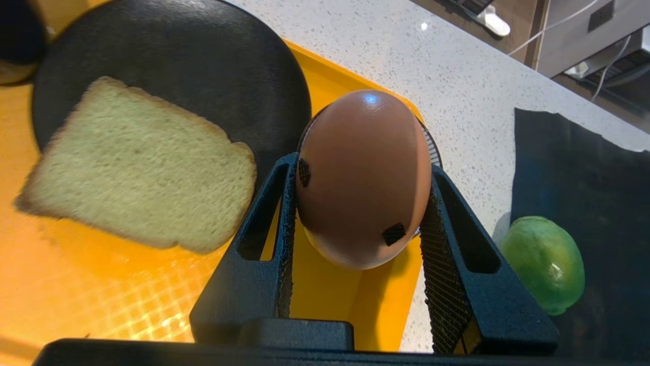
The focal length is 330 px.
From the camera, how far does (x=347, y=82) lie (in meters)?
0.309

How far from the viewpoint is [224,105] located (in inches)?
10.77

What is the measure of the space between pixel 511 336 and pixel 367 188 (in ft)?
0.146

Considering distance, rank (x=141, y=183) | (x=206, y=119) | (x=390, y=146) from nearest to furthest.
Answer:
(x=390, y=146)
(x=141, y=183)
(x=206, y=119)

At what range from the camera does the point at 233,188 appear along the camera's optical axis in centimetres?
24.4

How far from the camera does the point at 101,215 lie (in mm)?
217

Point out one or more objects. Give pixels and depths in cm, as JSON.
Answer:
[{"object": "dark cloth", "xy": [598, 203], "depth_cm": 38.3}, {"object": "egg", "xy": [363, 178], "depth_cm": 8.7}]

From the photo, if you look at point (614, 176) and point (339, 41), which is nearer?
point (339, 41)

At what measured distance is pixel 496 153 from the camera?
358mm

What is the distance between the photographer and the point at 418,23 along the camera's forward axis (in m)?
0.358

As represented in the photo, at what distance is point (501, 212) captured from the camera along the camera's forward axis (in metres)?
0.346

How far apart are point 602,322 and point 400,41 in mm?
373

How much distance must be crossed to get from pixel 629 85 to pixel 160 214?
6.759 ft

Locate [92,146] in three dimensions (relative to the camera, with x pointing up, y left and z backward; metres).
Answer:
(0.027, 0.161, -0.223)

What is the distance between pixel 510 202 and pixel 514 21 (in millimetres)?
1669

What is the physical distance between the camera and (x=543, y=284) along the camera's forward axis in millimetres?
279

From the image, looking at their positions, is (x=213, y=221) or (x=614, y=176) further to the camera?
(x=614, y=176)

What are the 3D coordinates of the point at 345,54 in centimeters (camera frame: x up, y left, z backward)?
(13.1, -1.9, -32.6)
